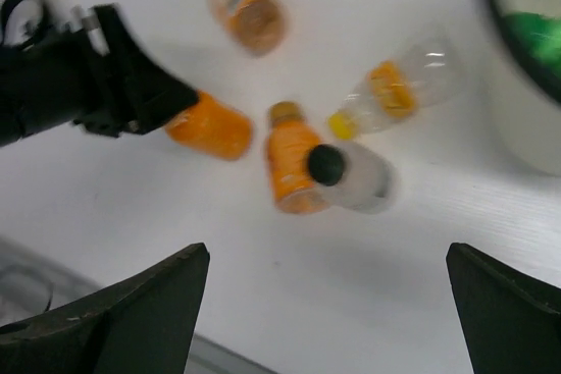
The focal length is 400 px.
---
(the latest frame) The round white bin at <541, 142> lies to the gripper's right.
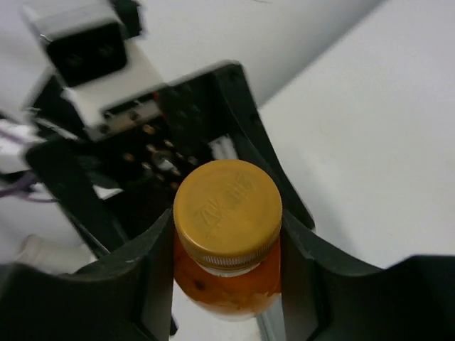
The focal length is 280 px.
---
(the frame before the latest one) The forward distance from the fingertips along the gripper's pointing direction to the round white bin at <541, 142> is 21 centimeters.
